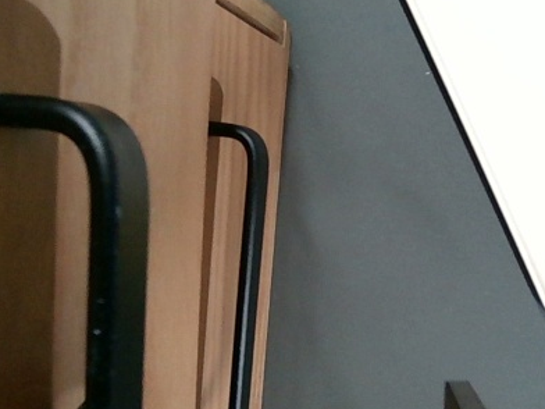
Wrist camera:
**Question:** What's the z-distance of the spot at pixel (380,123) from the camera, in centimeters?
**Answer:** 36.8

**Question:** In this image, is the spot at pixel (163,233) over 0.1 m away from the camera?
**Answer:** Yes.

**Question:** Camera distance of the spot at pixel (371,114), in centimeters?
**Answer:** 37.0

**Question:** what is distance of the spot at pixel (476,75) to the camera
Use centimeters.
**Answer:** 33.9

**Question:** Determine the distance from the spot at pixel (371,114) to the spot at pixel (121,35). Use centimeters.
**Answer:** 22.3

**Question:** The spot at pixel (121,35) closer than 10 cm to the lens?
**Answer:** No.

